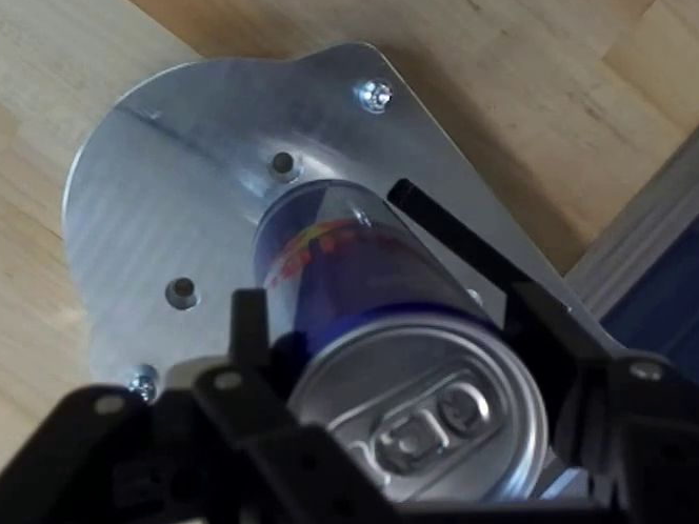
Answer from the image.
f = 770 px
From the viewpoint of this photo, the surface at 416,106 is 0.329 metres away.
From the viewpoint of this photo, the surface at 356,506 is 0.091 metres away.
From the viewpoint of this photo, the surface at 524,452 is 0.152 metres away.
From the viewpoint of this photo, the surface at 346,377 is 0.147 metres away.
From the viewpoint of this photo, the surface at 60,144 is 0.311 metres away.
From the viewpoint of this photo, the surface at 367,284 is 0.164 metres away.
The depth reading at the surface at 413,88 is 0.340 metres.
